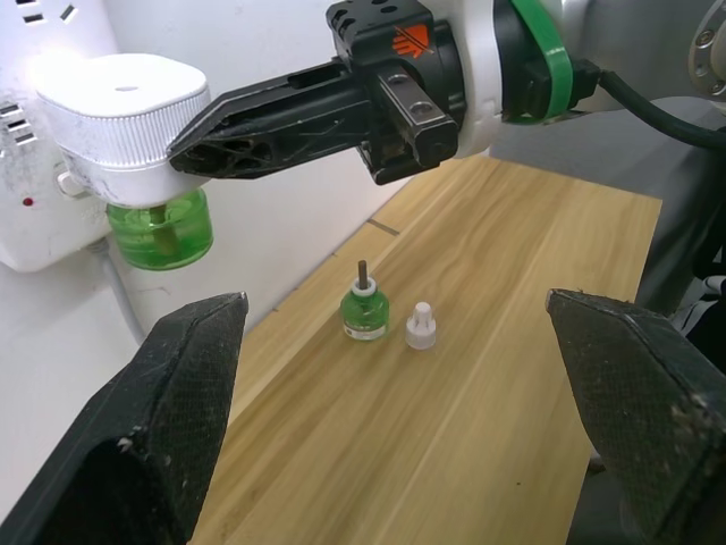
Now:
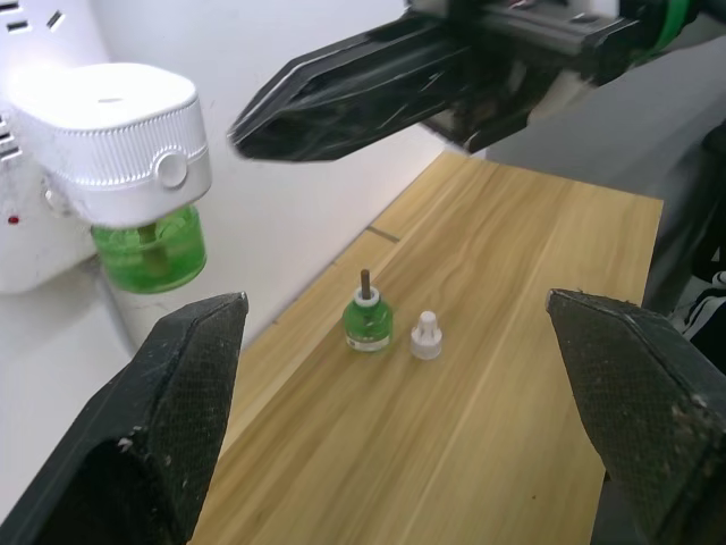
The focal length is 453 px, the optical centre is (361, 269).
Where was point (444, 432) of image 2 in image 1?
[434, 418]
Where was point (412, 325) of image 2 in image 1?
[407, 315]
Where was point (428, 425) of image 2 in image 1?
[419, 412]
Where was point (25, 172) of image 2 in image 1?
[39, 156]
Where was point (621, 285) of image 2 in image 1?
[615, 281]
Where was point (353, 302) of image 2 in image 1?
[350, 292]
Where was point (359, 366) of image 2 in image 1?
[355, 353]
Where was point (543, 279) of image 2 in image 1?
[539, 275]
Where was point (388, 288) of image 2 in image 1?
[386, 280]
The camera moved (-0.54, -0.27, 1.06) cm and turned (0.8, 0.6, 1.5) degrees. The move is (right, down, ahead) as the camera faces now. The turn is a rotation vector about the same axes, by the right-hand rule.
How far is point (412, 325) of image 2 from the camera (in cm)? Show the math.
Same point in image 1: (407, 315)
Lens distortion: small
With the camera's turn undone = (407, 315) rotated by (-0.8, -0.6, -1.5) degrees = (404, 320)
Shift in x = 404 - 412 = -8 px, too small to triangulate
Depth by eye ≈ 41.7 cm
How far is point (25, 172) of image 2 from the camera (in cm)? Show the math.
Same point in image 1: (39, 156)
Lens distortion: small
With the camera's turn undone = (39, 156) rotated by (-0.8, -0.6, -1.5) degrees = (30, 170)
Shift in x = 30 - 25 = 5 px, too small to triangulate
Depth by eye ≈ 18.8 cm
